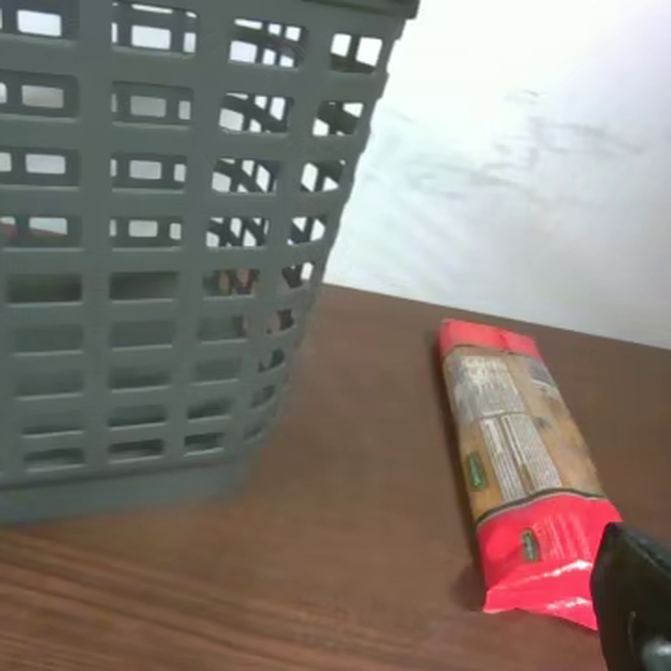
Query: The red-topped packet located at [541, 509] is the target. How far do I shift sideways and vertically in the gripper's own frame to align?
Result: right: 13.4 centimeters / down: 14.5 centimeters
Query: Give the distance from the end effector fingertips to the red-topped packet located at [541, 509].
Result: ~26.7 centimeters
